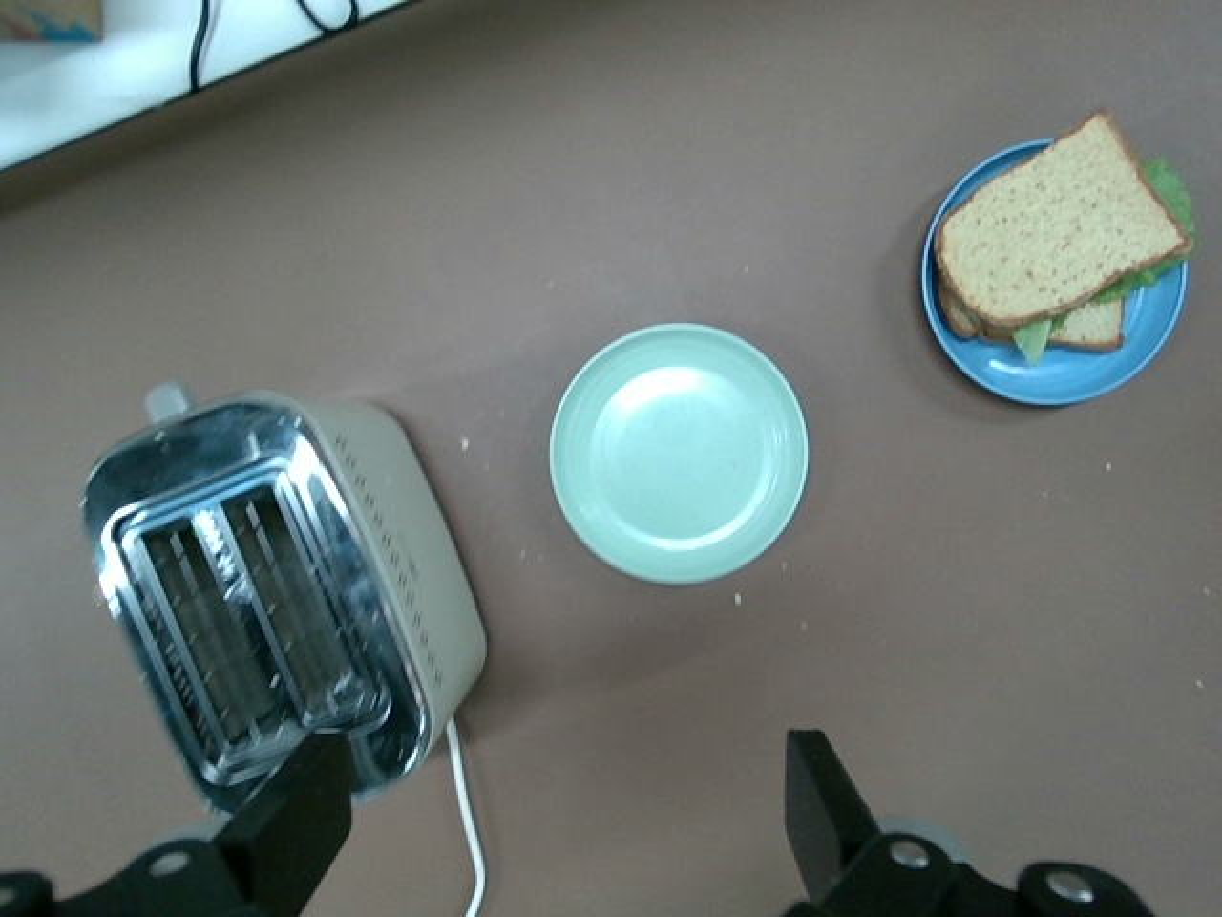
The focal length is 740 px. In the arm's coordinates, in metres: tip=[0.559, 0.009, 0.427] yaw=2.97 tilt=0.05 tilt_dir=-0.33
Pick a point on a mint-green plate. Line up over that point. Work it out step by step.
Mint-green plate: pixel (680, 449)
Going straight down, the gripper lands at: (632, 501)
Error right in the picture ≈ 0.039 m
Error up in the picture ≈ 0.040 m
Picture right, in the arm's axes = (cos(yaw), sin(yaw)) = (cos(2.97), sin(2.97)) = (-0.985, 0.171)
Picture up, in the arm's axes = (-sin(yaw), cos(yaw)) = (-0.171, -0.985)
Move = error right × picture right + error up × picture up = 0.039 × (-0.985, 0.171) + 0.040 × (-0.171, -0.985) = (-0.045, -0.033) m
New position = tip + move = (0.559, 0.009) + (-0.045, -0.033) = (0.514, -0.024) m
Length of the move = √((-0.045)² + (-0.033)²) = 0.056 m
Lined up to begin with (within 0.02 m)? 0.056 ≥ 0.02, so no
